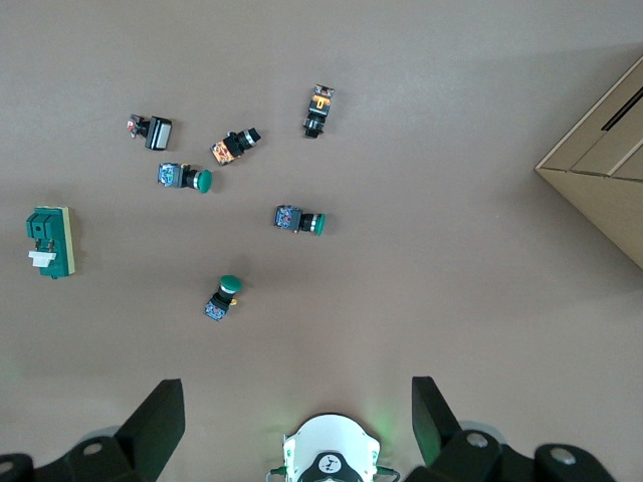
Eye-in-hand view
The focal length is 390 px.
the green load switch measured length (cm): 12.6
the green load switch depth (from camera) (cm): 63.4
